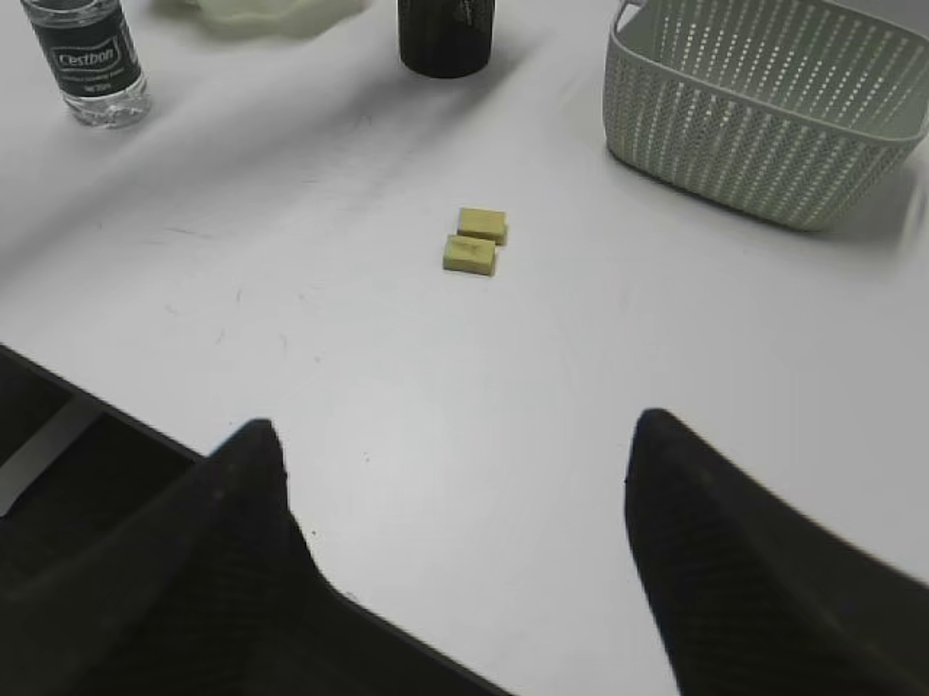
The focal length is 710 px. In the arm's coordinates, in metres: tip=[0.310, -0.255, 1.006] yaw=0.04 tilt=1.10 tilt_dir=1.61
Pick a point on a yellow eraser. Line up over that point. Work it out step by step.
Yellow eraser: at (469, 254)
Where the gripper would land: below the picture
Offset right in the picture ≈ 0.010 m
Offset up in the picture ≈ 0.254 m
Picture right, in the arm's axes = (cos(yaw), sin(yaw)) = (cos(0.04), sin(0.04)) = (0.999, 0.040)
Picture up, in the arm's axes = (-sin(yaw), cos(yaw)) = (-0.040, 0.999)
Move = offset right × picture right + offset up × picture up = 0.010 × (0.999, 0.040) + 0.254 × (-0.040, 0.999) = (0.000, 0.254) m
New position = tip + move = (0.310, -0.255) + (0.000, 0.254) = (0.310, -0.001) m
Length of the move = √(0.000² + 0.254²) = 0.254 m
Lined up to begin with (within 0.02 m)? 0.254 ≥ 0.02, so no
